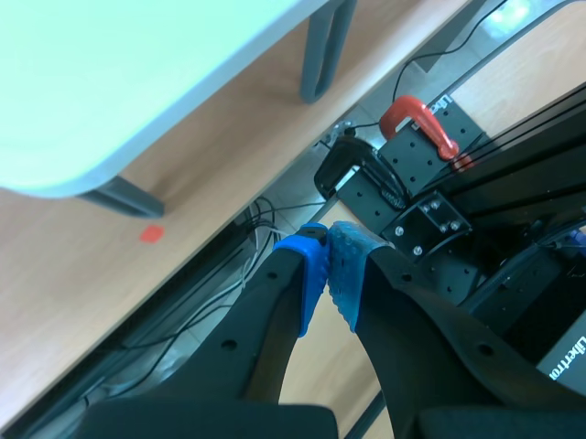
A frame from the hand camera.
- What's the distance to pixel (404, 248) from the camera position? (in centimetres)
- 40.3 centimetres from the camera.
- What's the distance to pixel (513, 142) from the camera position? (in centimetres)
- 25.9 centimetres from the camera.
- What's the distance to pixel (16, 408) from the camera position? (in centimetres)
- 39.2 centimetres from the camera.
- What's the distance to pixel (461, 401) from the camera position? (in centimetres)
- 6.4 centimetres from the camera.
- What's the distance to pixel (396, 269) from the camera position? (in centimetres)
- 9.3 centimetres from the camera.
